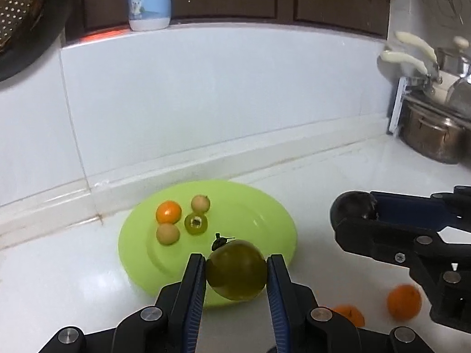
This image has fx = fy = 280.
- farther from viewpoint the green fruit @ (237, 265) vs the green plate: green plate
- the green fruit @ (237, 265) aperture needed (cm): 2.6
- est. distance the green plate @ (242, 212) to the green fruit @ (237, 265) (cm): 27.4
